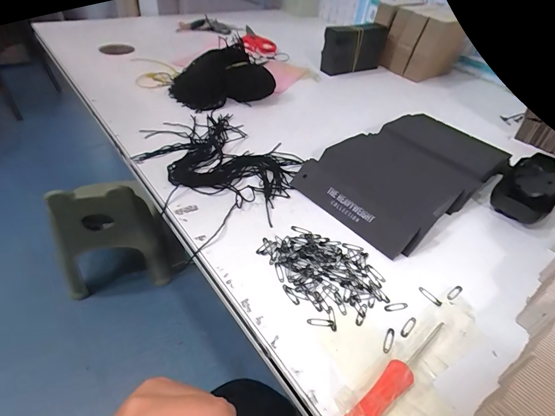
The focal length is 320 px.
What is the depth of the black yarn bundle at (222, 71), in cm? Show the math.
Edges: (174, 98), (262, 65)
Real size ≈ 13.4 cm
Apparent size = √((262 − 174)² + (98 − 65)²) = 94 px
Distance from the camera = focal length × real size ÷ apparent size = 320 × 13.4 ÷ 94 = 45.6 cm
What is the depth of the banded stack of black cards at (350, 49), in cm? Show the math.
Edges: (321, 50), (383, 50)
Real size ≈ 11.2 cm
Apparent size = 383 − 321 = 62 px
Distance from the camera = focal length × real size ÷ apparent size = 320 × 11.2 ÷ 62 = 57.8 cm
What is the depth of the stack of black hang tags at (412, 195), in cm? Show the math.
Edges: (291, 184), (509, 155)
Real size ≈ 24.7 cm
Apparent size = √((509 − 291)² + (184 − 155)²) = 220 px
Distance from the camera = focal length × real size ÷ apparent size = 320 × 24.7 ÷ 220 = 35.9 cm
